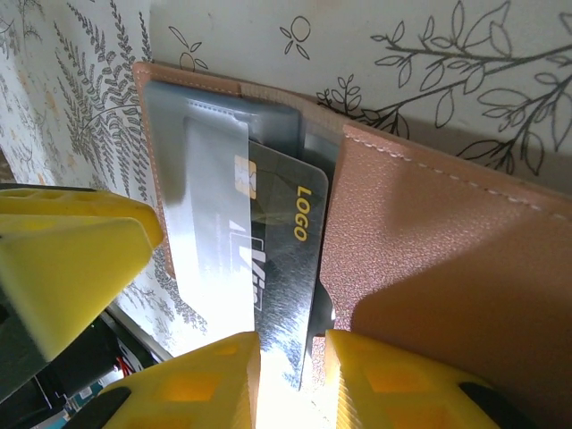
[INFO] lateral correction for the brown wallet: right
[INFO] the brown wallet vertical displacement from gripper boresight, wrist camera (millimetres; positive means down): -37
